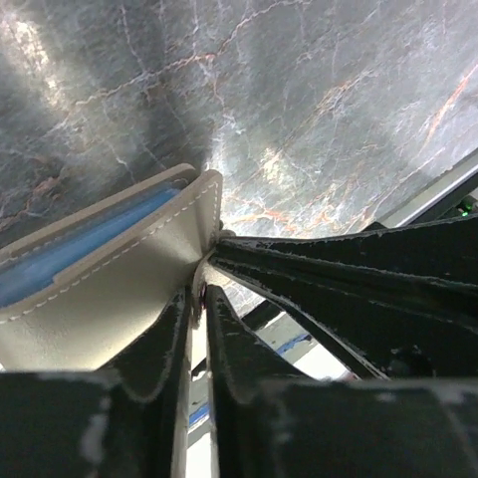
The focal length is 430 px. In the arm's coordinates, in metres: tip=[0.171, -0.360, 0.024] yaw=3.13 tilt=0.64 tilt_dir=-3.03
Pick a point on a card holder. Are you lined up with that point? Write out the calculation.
Card holder: pixel (66, 294)
Where the gripper would land, going straight down: (169, 262)
Gap right in the image ≈ -0.040 m
Gap up in the image ≈ 0.032 m, after correcting for the viewing angle (in raw pixels, the point is below the landing spot)
Image right, in the arm's axes = (cos(yaw), sin(yaw)) = (cos(3.13), sin(3.13)) = (-1.000, 0.012)
Image up, in the arm's axes = (-sin(yaw), cos(yaw)) = (-0.012, -1.000)
Move = gap right × image right + gap up × image up = -0.040 × (-1.000, 0.012) + 0.032 × (-0.012, -1.000) = (0.040, -0.032) m
Goal = tip + move = (0.171, -0.360) + (0.040, -0.032) = (0.211, -0.392) m
Distance to move = √(0.040² + (-0.032)²) = 0.051 m
Lined up (within 0.02 m)? 0.051 ≥ 0.02, so no
